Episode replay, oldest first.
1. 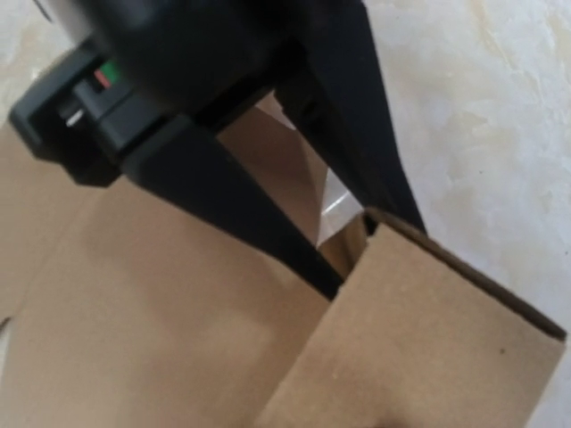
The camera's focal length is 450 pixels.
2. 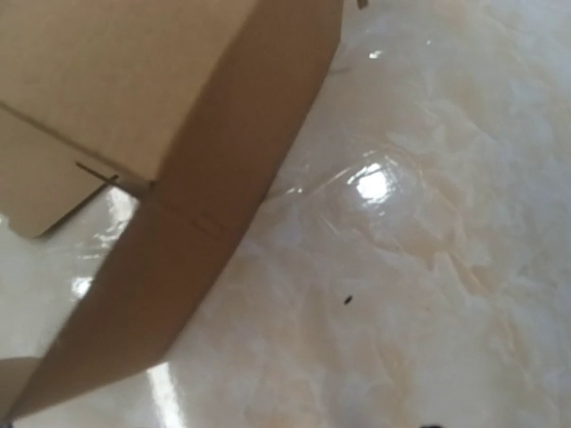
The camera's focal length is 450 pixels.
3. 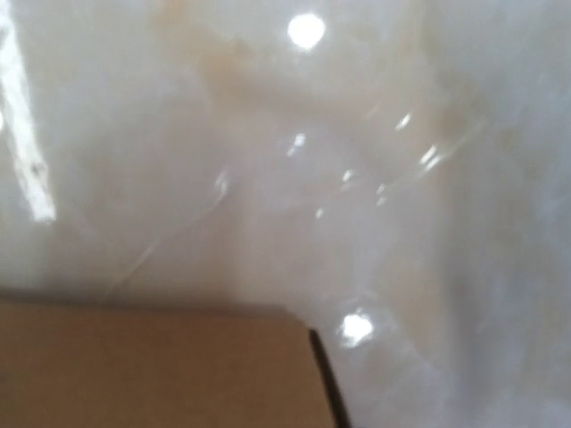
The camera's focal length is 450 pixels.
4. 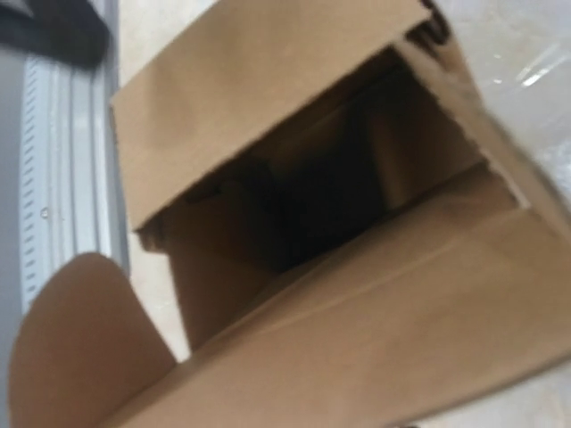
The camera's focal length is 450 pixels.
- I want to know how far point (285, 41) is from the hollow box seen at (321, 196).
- ~4.4 inches
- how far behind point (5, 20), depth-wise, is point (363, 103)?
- ~3.7 inches
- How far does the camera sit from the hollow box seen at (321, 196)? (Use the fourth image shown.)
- ~8.7 inches
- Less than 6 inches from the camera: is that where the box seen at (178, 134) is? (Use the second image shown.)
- yes
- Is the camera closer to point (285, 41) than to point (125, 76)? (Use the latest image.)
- yes
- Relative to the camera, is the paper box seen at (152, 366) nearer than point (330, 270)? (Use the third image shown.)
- yes
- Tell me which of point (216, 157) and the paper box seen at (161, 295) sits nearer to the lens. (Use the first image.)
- point (216, 157)
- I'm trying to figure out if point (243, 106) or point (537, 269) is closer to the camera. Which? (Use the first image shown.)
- point (243, 106)
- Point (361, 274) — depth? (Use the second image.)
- ~7.3 inches
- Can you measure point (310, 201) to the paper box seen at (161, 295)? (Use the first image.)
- ~3.1 inches
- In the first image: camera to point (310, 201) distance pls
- ~8.2 inches
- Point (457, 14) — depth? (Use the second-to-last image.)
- ~4.2 inches
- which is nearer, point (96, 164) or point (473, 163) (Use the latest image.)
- point (473, 163)
